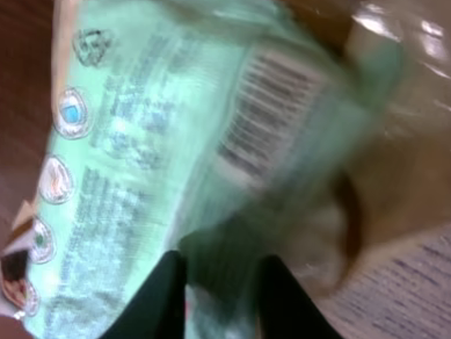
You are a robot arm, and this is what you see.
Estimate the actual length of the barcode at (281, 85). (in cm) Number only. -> 2.9
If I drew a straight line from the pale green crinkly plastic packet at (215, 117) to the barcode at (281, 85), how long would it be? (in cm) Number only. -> 1.7
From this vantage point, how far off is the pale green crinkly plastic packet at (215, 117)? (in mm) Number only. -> 88
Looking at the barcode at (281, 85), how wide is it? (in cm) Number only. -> 1.5
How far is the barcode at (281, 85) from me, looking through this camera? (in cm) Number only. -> 8.1
